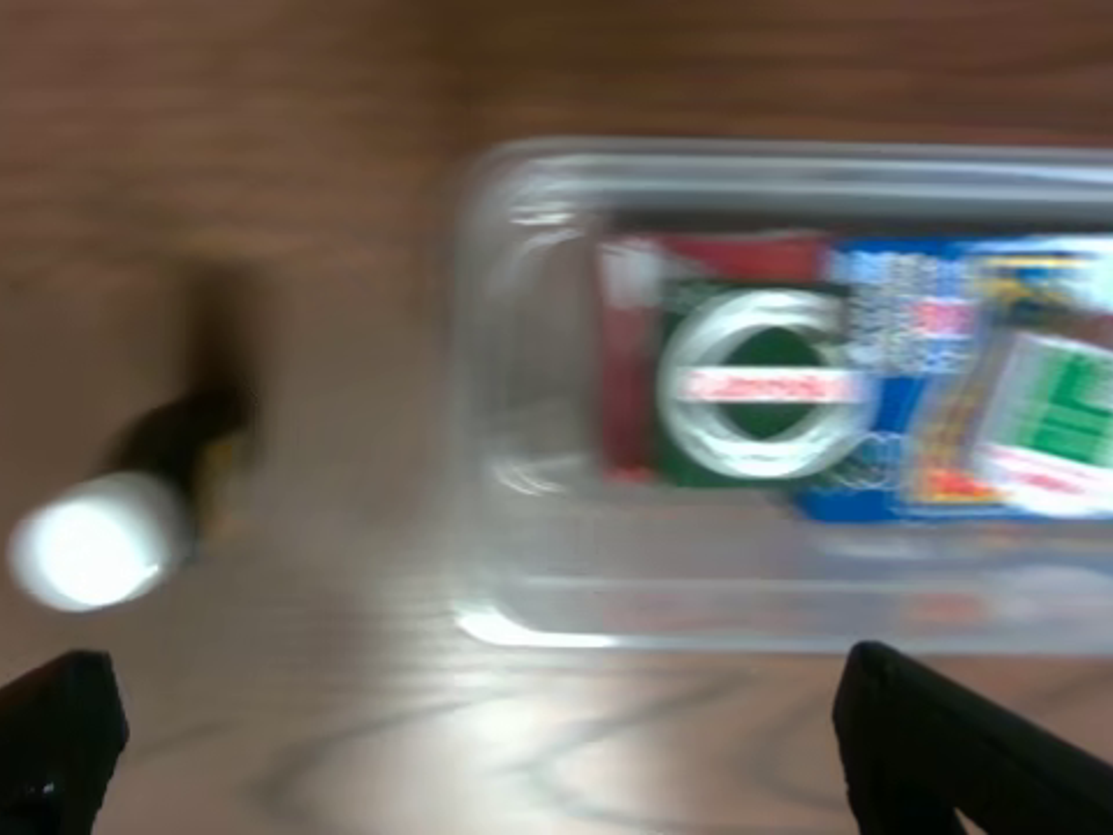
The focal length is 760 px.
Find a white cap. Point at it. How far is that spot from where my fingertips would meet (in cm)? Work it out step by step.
Where the fingertips would meet: at (453, 685), depth ≈ 9.5 cm
White cap: at (100, 543), depth ≈ 18.5 cm
Forward = object depth - fingertip depth = 18.5 - 9.5 = 9.0 cm
Right of the fingertips ≈ -8.8 cm
Down from the fingertips ≈ -0.3 cm
Distance = √(forward² + right² + down²) = √(9.0² + (-8.8)² + (-0.3)²) = 12.6 cm
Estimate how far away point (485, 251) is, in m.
0.282
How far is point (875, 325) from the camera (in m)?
0.255
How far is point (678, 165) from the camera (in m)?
0.278
